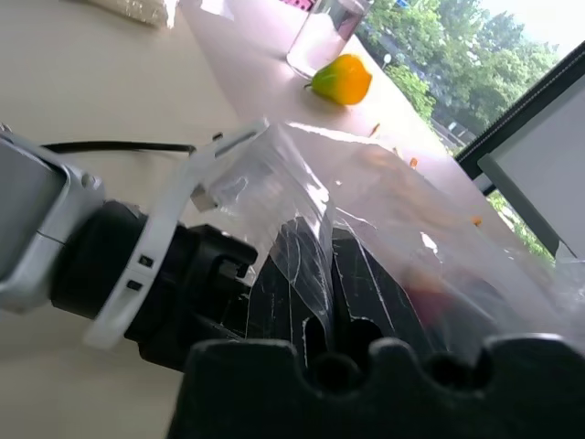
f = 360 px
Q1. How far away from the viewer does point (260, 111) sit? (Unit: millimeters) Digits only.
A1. 390

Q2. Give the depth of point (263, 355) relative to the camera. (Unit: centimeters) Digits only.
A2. 6.0

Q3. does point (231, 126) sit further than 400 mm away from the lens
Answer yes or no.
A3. no

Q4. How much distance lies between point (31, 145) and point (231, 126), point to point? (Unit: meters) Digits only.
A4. 0.227

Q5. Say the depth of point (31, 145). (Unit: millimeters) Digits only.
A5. 120

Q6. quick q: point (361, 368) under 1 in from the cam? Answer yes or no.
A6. no

